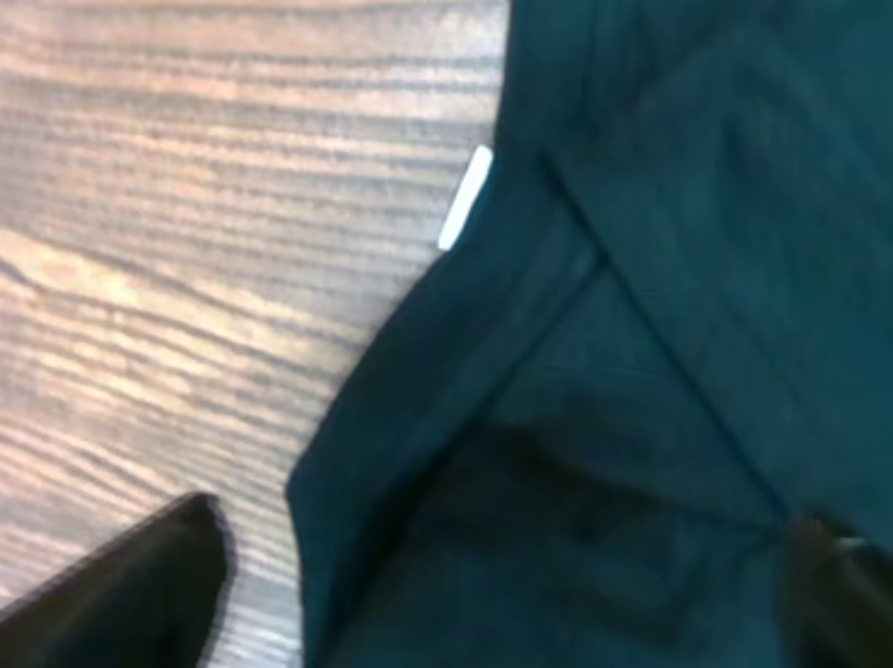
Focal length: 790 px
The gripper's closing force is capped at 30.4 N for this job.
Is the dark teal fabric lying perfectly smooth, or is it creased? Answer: The fabric is creased, with visible folds and lines across it.
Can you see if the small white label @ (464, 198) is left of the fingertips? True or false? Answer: true
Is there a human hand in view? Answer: No, there isn't.
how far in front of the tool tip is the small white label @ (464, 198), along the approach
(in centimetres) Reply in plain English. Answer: The approach depth from the fingertips to the small white label @ (464, 198) is about 11.4 cm.
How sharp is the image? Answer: Blurry and low in detail
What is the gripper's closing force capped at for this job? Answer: The closing force is capped at 30.4 N.
